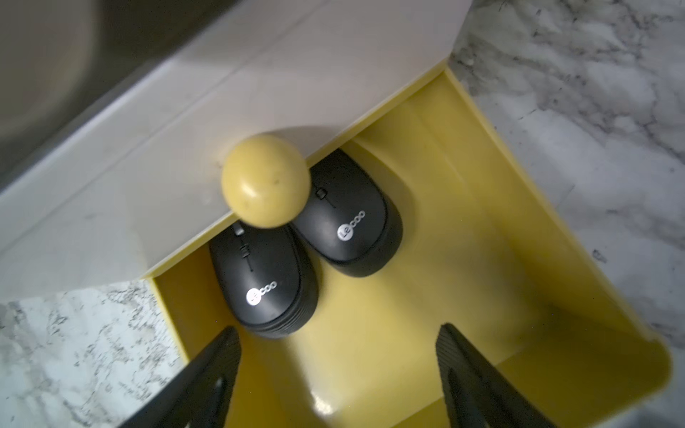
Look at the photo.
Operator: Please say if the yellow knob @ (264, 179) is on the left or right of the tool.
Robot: left
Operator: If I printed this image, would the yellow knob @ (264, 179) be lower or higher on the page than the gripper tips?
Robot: higher
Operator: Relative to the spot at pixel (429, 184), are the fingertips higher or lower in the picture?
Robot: lower
